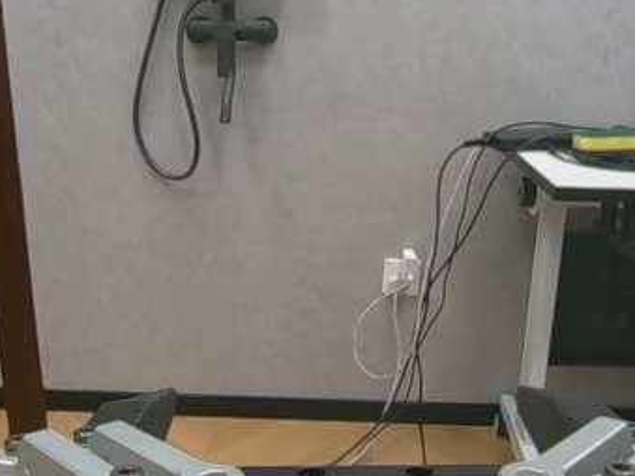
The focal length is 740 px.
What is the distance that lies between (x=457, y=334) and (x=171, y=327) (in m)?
0.674

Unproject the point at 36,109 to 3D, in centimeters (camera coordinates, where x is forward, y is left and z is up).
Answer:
(159.2, 61.2, 28.0)

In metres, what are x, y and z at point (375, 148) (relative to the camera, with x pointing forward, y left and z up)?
(1.607, -0.126, 0.194)

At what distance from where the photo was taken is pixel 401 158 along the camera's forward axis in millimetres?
1612

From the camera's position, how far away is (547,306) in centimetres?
144.2

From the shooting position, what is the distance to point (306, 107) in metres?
1.583

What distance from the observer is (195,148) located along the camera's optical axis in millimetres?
1575

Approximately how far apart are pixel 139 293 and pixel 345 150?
58.3cm

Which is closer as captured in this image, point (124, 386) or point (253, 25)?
point (253, 25)

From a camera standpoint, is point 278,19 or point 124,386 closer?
point 278,19

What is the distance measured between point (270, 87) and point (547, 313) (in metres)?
0.735

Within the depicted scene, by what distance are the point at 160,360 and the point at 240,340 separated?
0.670 ft

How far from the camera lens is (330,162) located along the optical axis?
5.308 feet

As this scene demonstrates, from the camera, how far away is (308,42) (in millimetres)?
1543

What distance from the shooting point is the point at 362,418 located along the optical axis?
1800mm

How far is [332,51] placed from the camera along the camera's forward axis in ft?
5.076

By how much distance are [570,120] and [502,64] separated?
0.632 feet

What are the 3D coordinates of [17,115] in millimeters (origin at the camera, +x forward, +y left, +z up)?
(1595, 654, 268)

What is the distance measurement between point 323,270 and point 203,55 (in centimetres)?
54.5

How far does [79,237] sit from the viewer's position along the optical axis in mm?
1679
